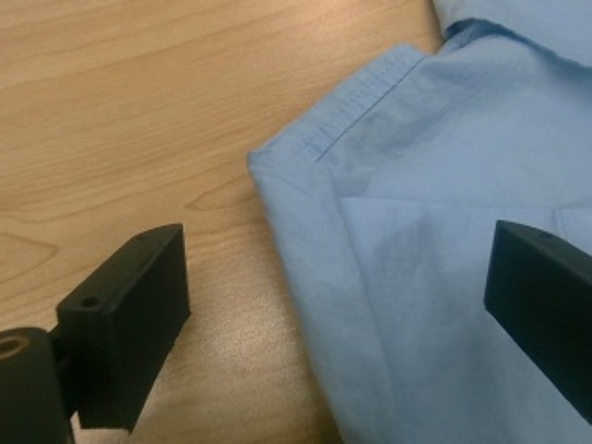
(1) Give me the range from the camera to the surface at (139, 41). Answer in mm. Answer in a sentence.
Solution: It's roughly 144 millimetres from the lens.
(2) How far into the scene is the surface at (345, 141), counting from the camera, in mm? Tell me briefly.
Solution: Maybe 120 millimetres.
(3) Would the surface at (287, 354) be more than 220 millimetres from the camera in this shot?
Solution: No.
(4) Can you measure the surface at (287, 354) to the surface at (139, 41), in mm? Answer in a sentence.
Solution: They're about 121 millimetres apart.
